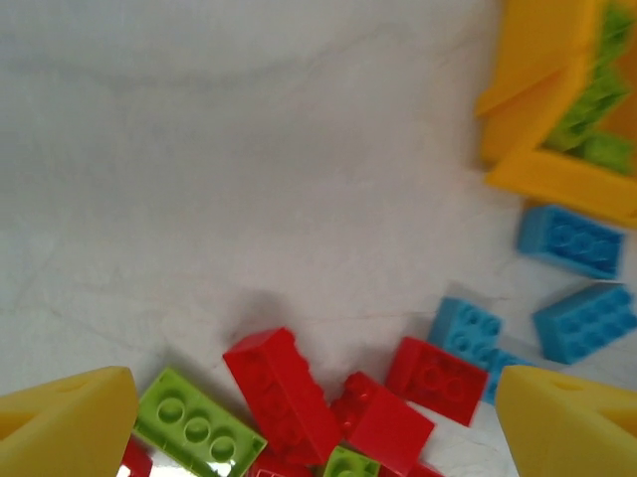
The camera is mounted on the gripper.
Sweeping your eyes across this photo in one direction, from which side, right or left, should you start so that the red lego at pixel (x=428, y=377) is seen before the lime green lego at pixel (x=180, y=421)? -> right
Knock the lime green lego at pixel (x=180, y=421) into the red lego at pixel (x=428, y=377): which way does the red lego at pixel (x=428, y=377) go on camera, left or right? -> right
